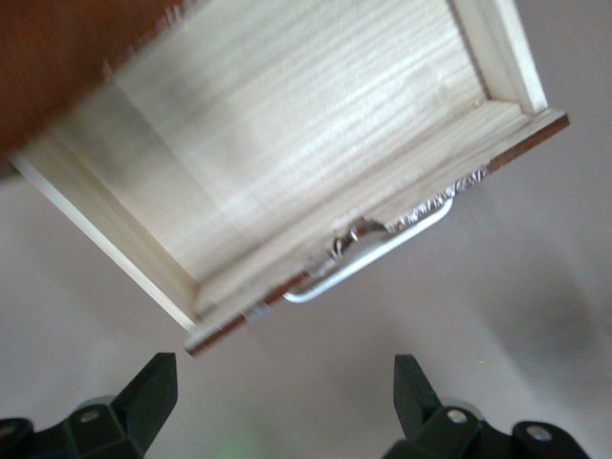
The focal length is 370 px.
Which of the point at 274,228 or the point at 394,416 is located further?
the point at 394,416

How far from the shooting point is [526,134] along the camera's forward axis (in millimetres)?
249

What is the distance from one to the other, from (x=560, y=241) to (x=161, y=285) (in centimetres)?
48.0

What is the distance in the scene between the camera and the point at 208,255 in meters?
0.33

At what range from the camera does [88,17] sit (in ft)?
0.60

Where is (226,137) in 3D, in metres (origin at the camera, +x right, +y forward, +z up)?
(-0.067, 0.298, 0.078)

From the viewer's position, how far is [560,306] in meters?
0.51

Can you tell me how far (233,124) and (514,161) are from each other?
334mm

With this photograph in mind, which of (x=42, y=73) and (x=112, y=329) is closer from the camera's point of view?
(x=42, y=73)

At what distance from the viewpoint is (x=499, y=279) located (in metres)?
0.49

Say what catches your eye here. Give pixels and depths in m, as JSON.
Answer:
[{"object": "handle", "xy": [368, 259], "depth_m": 0.311}]

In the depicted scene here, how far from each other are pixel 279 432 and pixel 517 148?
0.51 meters

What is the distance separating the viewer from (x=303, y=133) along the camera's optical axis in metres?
0.30

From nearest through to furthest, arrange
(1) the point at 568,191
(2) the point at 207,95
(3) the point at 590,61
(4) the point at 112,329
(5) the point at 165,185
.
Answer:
1. (2) the point at 207,95
2. (5) the point at 165,185
3. (3) the point at 590,61
4. (1) the point at 568,191
5. (4) the point at 112,329

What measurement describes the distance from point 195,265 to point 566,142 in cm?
43.8

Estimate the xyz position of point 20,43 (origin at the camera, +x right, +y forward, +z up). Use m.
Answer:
(-0.145, 0.185, 0.096)

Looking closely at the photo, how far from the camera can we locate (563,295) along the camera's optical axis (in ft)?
1.65

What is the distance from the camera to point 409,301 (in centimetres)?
49.2
